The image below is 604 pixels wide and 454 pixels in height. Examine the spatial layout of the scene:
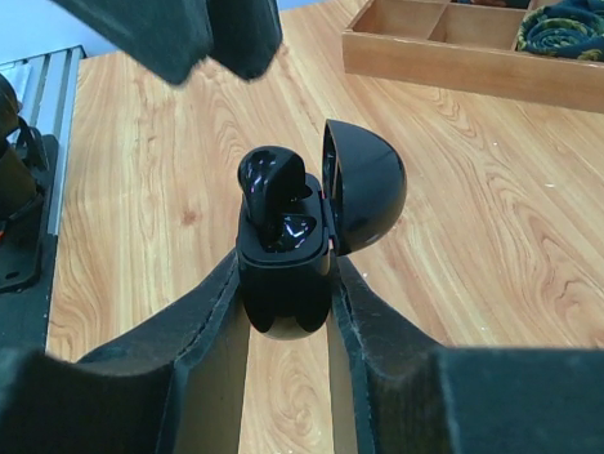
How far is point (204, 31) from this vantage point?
0.092 m

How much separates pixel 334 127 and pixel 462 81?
42.7cm

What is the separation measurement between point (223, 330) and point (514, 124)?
0.437 meters

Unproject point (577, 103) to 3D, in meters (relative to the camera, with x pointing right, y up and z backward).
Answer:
(0.259, 0.115, -0.456)

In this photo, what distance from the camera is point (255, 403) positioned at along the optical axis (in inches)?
12.63

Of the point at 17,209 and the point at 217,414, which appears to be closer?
the point at 217,414

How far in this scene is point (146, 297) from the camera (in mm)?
386

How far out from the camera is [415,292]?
14.05 inches

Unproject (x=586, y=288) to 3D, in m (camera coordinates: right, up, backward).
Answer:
(0.195, -0.042, -0.340)

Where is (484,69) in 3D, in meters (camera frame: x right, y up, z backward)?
(0.177, 0.153, -0.472)

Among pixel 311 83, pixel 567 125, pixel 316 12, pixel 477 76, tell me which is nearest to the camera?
pixel 567 125

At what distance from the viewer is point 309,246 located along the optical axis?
0.105 meters

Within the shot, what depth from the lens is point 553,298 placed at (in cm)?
33.8

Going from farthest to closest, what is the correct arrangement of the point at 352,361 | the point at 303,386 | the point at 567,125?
the point at 567,125 > the point at 303,386 > the point at 352,361

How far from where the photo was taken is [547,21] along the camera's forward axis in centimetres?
47.5

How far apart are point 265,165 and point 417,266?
0.284 m

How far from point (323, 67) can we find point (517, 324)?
0.360 metres

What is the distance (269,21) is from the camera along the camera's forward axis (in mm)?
111

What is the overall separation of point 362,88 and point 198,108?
0.587 feet

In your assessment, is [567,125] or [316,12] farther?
[316,12]

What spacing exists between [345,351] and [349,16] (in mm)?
632

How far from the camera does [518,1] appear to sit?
0.506 metres

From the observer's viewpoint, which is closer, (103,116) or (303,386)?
(303,386)
